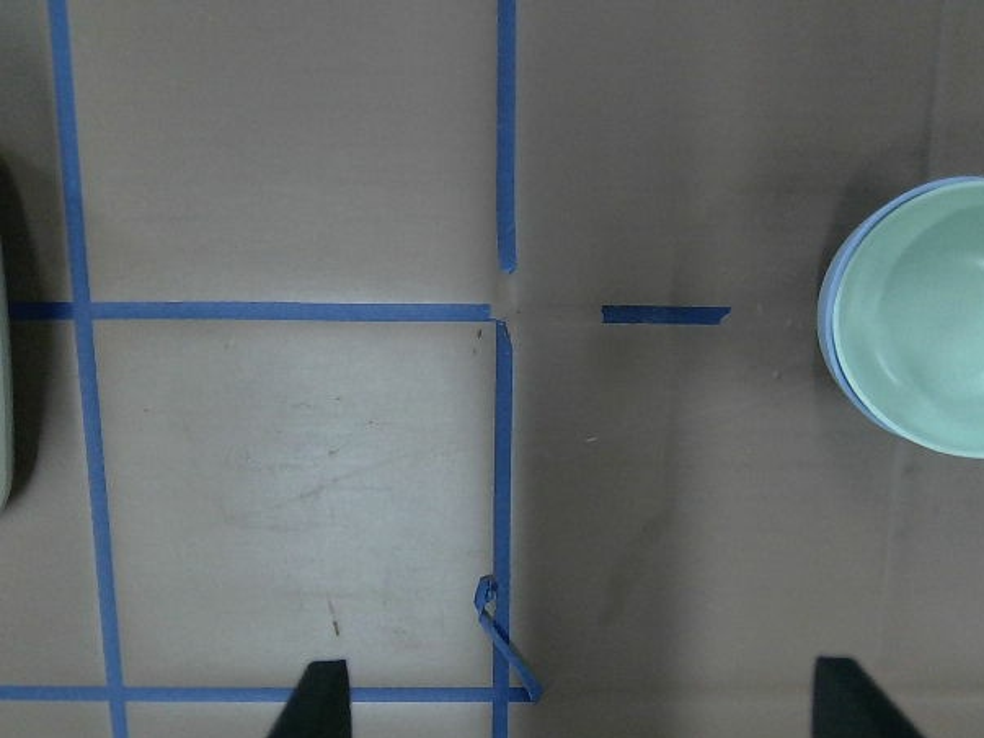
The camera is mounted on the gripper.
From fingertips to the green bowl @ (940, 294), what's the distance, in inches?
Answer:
roughly 14.4 inches
